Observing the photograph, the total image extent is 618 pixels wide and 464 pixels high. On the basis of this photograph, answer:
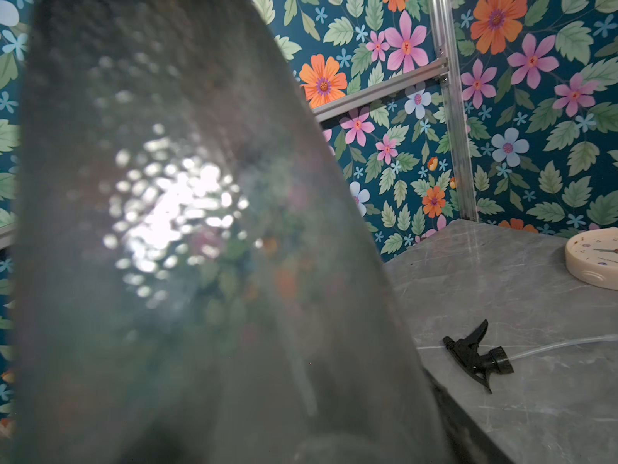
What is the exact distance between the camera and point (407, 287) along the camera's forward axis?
22.75 inches

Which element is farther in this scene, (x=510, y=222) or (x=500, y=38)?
(x=510, y=222)

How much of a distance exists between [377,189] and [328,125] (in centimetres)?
20.3

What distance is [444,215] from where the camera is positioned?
77.5 centimetres

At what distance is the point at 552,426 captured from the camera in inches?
10.94

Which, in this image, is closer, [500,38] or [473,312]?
[473,312]

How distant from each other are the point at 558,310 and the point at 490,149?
0.401 meters

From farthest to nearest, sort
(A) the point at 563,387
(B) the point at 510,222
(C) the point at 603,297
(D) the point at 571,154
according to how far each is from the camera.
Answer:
1. (B) the point at 510,222
2. (D) the point at 571,154
3. (C) the point at 603,297
4. (A) the point at 563,387

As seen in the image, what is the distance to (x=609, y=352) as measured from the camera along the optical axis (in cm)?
31.7

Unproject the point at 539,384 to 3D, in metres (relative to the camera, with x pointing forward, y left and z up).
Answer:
(0.317, -0.297, -0.183)

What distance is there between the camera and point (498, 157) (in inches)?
24.66

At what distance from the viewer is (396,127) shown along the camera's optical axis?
67.1cm

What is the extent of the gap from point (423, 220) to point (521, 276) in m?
0.299

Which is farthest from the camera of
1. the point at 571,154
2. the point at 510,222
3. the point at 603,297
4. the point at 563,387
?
the point at 510,222

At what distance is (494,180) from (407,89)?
12.50 inches

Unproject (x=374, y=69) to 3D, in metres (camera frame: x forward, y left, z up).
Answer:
(0.616, -0.157, 0.365)

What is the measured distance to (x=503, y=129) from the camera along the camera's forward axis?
1.946 ft

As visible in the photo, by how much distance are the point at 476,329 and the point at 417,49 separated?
0.624 metres

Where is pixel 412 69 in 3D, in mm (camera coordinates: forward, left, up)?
(651, -266, 390)

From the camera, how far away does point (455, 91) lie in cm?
65.5

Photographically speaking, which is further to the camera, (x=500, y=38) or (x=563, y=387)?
(x=500, y=38)

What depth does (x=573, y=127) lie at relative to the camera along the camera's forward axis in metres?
0.480

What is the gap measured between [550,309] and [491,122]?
0.425 metres
